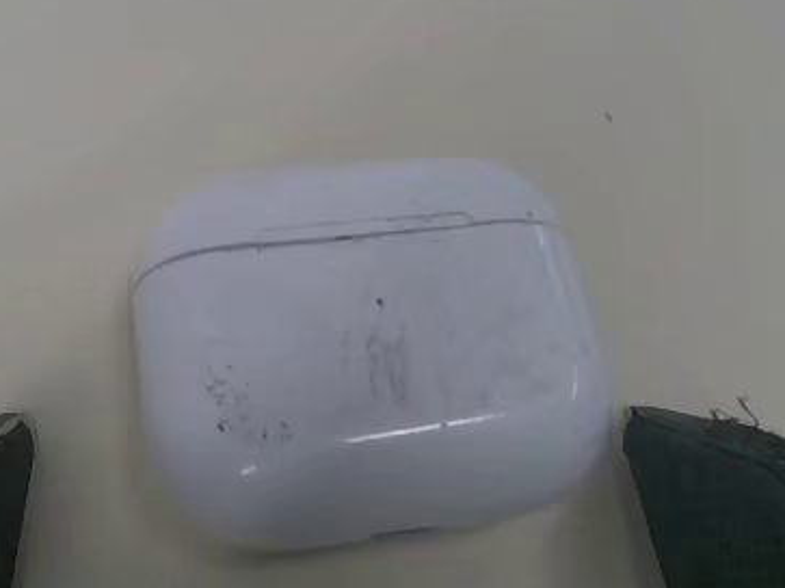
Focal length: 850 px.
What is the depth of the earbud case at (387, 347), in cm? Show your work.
True size ≈ 5.0 cm
Opposite edges: (138, 380), (595, 321)
Size in the image = √((595 - 138)² + (380 - 321)²) = 461 px
Depth = focal length × true size / size in the image = 850 × 5.0 / 461 = 9.2 cm
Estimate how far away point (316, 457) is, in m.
0.084
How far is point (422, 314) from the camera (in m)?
0.089
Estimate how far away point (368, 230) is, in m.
0.093
